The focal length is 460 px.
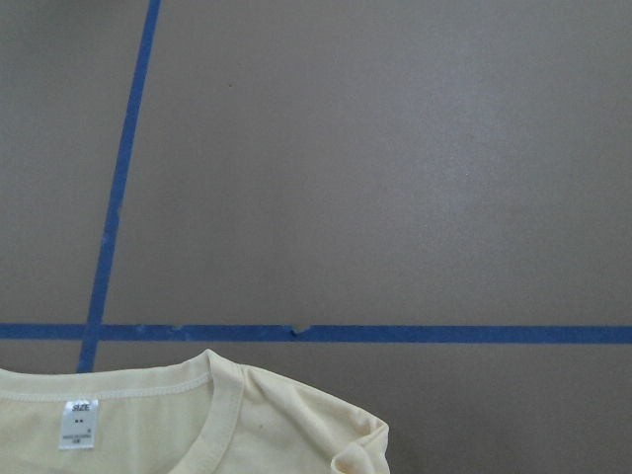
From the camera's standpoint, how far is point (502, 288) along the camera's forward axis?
0.890ft

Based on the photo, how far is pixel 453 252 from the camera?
282 millimetres

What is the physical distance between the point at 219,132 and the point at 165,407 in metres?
0.188

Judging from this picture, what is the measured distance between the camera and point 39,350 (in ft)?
0.931

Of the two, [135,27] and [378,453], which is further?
[135,27]

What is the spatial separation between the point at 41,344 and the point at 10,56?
25.3 centimetres

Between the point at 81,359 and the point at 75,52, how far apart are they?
25.3cm

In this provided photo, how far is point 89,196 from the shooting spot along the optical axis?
322 mm

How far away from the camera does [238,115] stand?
1.103ft

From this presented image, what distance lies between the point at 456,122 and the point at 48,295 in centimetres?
29.6

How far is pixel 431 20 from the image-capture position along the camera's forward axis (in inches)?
13.85

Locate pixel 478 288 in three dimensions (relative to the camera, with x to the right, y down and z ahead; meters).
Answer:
(0.096, 0.032, 0.273)

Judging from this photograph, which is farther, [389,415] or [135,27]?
[135,27]

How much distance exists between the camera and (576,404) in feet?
0.803

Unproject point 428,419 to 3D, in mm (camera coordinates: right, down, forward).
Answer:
(61, 100, 250)

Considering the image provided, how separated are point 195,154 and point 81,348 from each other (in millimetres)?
147

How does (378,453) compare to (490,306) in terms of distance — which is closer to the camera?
(378,453)

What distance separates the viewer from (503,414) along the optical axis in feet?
0.810

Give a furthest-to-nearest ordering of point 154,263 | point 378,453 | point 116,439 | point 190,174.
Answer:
point 190,174 > point 154,263 > point 116,439 > point 378,453

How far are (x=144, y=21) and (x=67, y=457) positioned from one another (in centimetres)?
32.9

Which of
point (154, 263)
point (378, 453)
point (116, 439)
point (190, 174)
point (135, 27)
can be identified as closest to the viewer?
point (378, 453)

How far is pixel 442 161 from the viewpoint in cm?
30.6

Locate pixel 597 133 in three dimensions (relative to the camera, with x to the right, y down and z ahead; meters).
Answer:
(0.186, -0.068, 0.303)
